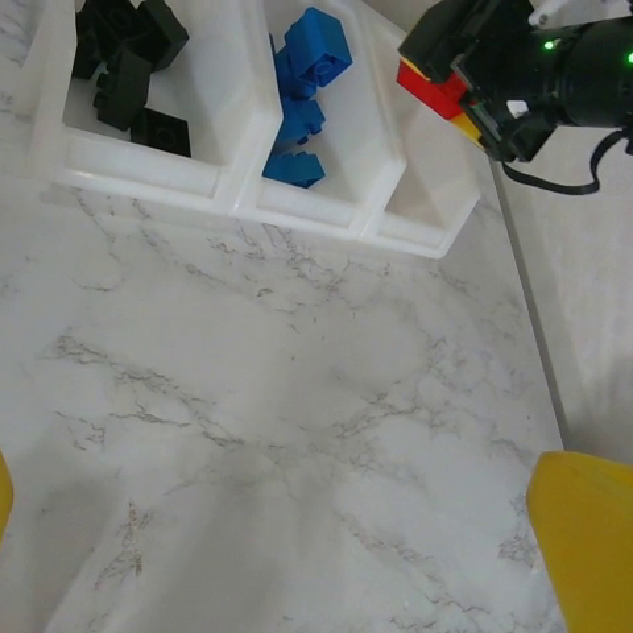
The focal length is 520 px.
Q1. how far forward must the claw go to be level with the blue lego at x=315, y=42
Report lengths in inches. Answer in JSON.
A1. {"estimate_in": 13.7}

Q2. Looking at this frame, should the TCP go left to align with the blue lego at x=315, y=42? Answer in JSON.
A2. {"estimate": false}

